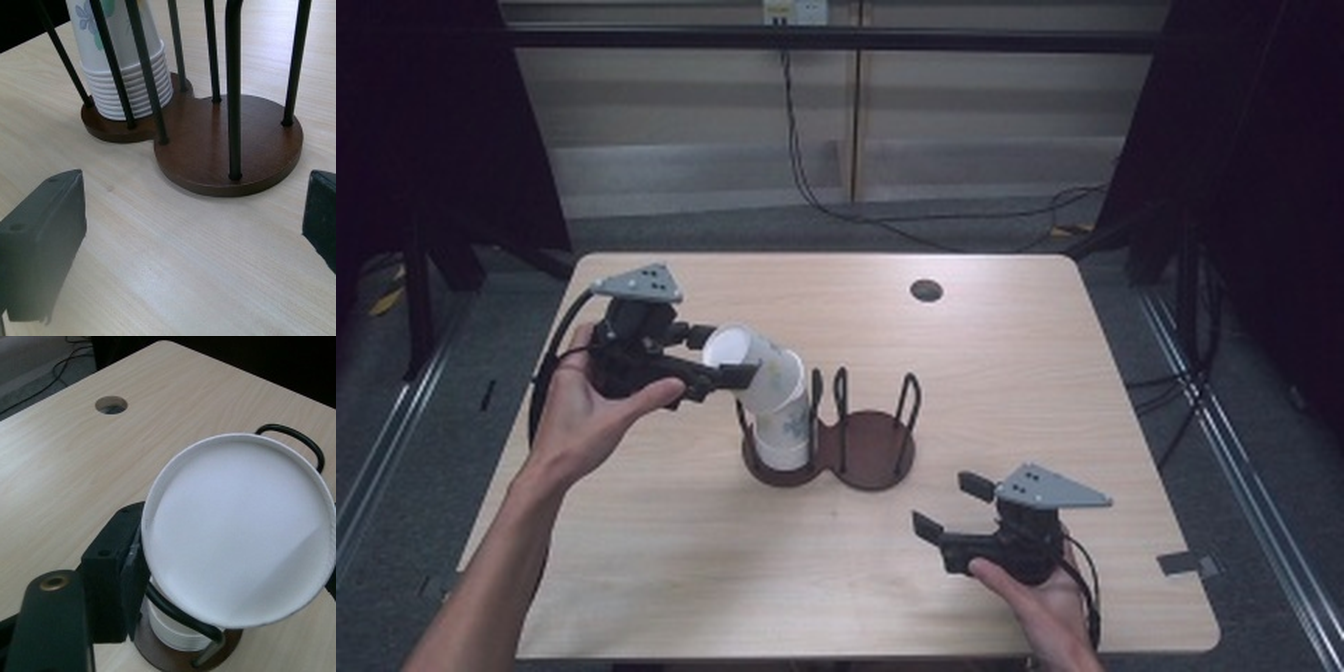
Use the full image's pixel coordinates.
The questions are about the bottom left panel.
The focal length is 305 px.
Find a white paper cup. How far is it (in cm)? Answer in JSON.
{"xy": [241, 528], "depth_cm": 8.5}
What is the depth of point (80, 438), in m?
0.414
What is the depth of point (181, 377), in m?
0.543
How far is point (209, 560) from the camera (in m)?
0.084
